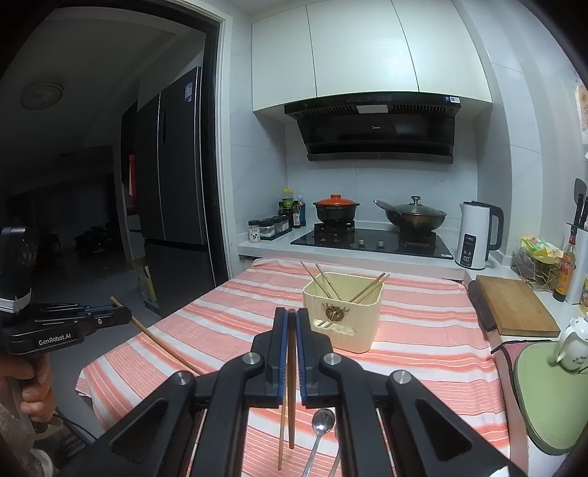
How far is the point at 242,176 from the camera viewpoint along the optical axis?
102.1 cm

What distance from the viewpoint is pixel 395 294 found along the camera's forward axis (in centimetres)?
60.6

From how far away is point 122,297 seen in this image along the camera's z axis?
6.788ft

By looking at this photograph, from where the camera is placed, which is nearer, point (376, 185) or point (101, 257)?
point (376, 185)

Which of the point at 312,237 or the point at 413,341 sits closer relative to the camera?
the point at 413,341

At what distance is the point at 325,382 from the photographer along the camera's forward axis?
65 mm

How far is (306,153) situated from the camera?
128.3cm

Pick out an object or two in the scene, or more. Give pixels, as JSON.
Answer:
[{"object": "dark chopstick", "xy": [290, 385]}]

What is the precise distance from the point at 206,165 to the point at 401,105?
91.5cm

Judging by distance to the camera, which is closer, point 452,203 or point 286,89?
point 286,89

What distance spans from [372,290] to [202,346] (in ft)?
1.290

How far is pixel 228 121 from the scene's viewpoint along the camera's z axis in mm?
871

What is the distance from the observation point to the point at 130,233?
6.925 ft

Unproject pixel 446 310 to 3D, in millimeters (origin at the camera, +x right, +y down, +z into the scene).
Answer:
(418, 150, 485)

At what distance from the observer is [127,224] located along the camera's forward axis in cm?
210.4

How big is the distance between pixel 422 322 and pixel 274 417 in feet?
1.311

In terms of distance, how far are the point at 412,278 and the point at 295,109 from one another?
2.936 feet

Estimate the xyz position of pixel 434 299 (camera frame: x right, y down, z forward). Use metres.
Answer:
(0.415, 0.132, 0.546)
